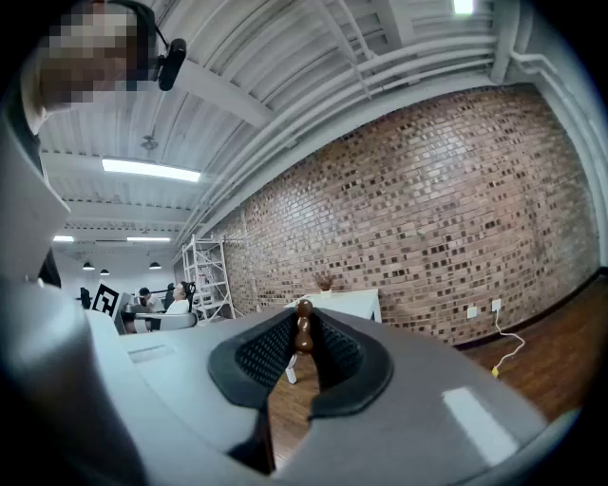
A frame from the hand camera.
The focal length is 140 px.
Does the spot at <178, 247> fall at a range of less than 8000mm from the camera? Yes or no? Yes
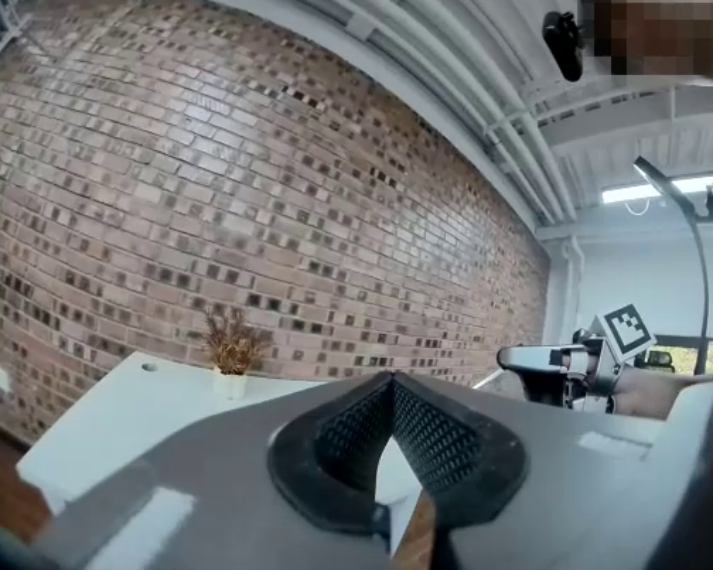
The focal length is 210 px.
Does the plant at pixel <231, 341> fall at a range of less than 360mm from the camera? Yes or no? No
